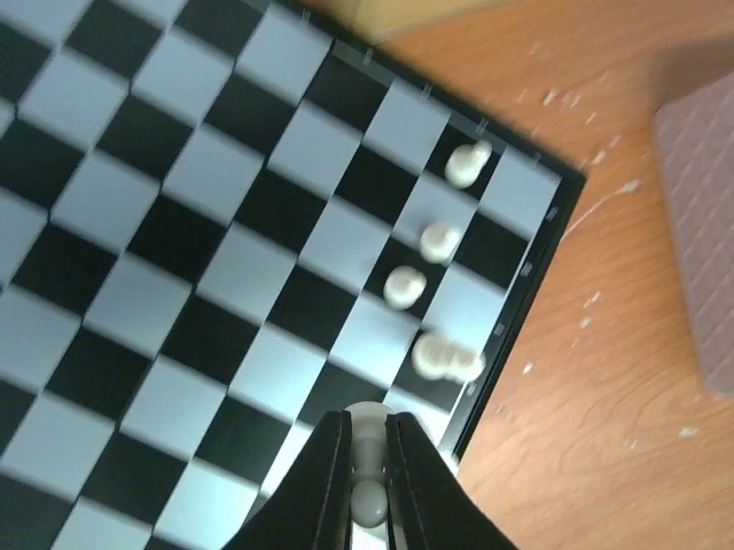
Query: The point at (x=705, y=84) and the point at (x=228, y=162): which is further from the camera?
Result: the point at (x=705, y=84)
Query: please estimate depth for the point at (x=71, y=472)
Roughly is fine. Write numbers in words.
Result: eighteen centimetres
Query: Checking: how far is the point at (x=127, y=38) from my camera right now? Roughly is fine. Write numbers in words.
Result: nineteen centimetres
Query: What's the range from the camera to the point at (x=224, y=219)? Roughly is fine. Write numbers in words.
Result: nineteen centimetres
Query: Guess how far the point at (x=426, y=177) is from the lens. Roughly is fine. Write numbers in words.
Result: twenty-one centimetres
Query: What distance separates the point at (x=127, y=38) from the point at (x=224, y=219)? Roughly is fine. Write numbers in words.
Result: nine centimetres
